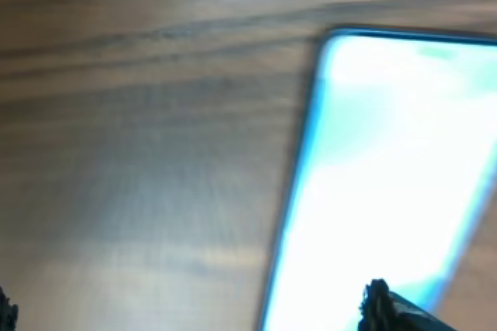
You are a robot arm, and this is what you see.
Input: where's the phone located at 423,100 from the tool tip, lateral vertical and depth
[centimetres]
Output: 7.3 cm right; 2.4 cm up; 6.4 cm forward
